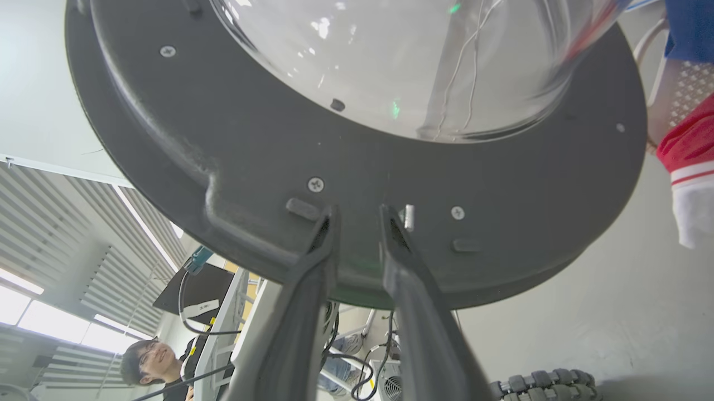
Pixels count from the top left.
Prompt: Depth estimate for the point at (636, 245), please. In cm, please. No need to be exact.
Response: 42cm

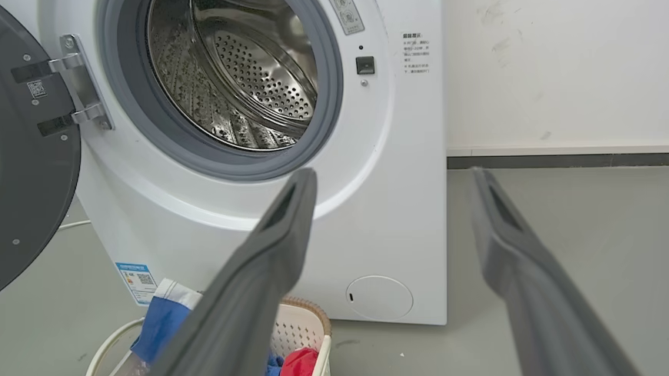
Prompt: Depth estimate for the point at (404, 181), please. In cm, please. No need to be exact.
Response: 52cm

